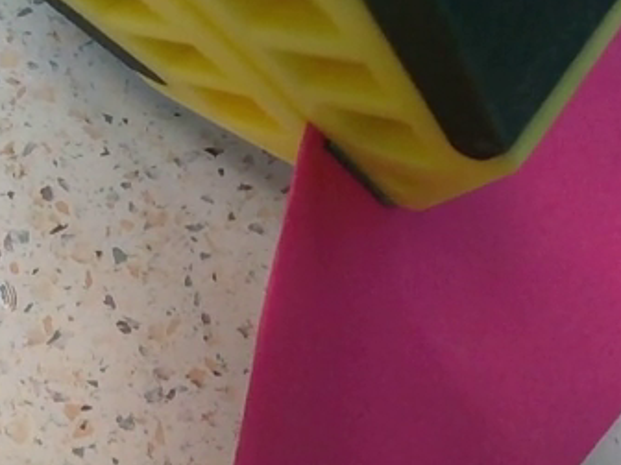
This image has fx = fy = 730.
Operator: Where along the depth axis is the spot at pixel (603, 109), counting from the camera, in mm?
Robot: I'd say 172 mm.
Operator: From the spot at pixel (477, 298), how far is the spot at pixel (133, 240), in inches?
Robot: Approximately 2.7 in.
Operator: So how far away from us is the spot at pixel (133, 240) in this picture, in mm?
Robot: The depth is 124 mm.
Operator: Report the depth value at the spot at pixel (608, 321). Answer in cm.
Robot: Estimated at 15.6 cm.
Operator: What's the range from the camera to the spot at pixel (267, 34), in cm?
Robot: I'd estimate 6.0 cm.
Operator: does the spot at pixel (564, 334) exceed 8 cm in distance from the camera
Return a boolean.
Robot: true
